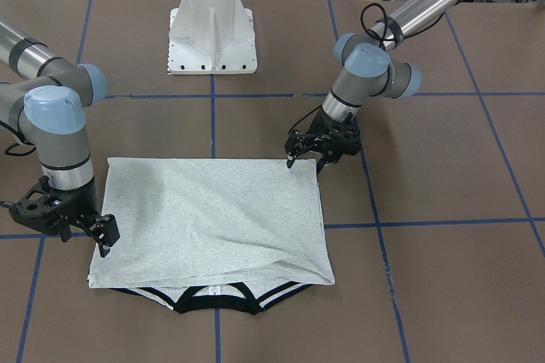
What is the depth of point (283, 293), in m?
0.776
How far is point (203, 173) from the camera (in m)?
0.882
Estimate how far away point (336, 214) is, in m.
0.863
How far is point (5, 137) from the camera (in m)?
0.916
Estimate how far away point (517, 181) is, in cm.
92.6
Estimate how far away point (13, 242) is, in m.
0.804
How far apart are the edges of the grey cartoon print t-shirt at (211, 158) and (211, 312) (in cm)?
37.1
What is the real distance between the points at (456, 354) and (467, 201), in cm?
37.2
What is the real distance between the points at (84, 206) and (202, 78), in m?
0.572
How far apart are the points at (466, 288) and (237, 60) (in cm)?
84.1
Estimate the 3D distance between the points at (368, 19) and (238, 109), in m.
0.576
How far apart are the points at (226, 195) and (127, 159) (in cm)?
26.5
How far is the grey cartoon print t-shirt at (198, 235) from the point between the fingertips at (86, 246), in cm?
23.9
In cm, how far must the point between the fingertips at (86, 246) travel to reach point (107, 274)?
9.3
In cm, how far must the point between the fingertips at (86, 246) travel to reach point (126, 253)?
11.0
